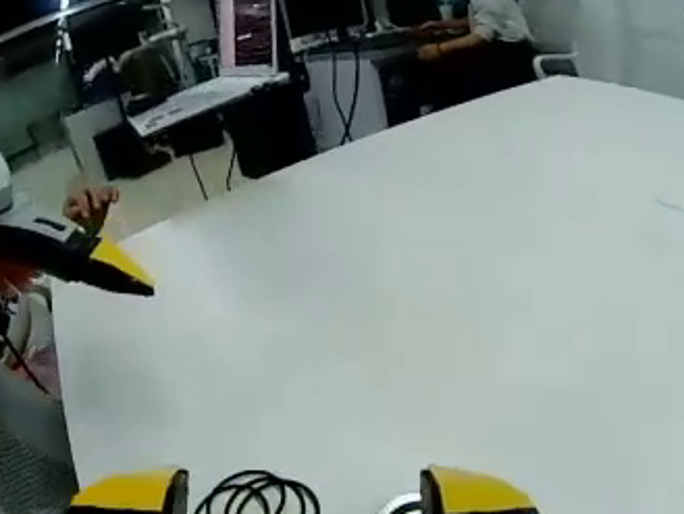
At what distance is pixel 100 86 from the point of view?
2.725 metres

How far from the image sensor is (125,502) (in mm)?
79

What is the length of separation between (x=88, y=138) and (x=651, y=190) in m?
3.434

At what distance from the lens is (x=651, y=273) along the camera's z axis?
0.988ft

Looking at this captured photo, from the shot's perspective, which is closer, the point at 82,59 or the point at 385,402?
the point at 385,402

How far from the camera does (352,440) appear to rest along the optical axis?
0.230 m

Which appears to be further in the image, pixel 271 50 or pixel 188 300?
pixel 271 50

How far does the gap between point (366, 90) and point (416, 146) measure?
1.498m

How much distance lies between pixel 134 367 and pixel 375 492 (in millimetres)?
211

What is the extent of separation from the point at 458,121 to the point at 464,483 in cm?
69.9

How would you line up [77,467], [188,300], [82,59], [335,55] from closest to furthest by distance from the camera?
[77,467]
[188,300]
[335,55]
[82,59]

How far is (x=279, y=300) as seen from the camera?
1.170ft

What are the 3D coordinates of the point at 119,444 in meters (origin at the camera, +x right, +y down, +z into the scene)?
(-0.142, 0.123, 0.242)

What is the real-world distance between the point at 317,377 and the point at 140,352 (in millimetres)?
151

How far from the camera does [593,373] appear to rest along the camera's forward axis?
0.236 metres

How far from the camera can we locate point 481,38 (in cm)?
181.8

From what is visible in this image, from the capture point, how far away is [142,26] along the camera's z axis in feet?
10.307

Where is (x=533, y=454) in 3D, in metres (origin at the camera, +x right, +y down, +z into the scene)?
(0.104, 0.102, 0.201)

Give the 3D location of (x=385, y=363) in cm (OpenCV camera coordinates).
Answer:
(2.9, 6.8, 27.9)

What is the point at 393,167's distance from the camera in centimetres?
56.6

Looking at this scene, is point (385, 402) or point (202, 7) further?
point (202, 7)

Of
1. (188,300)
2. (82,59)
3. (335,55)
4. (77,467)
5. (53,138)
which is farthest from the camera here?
(53,138)

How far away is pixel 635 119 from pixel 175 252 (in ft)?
2.532
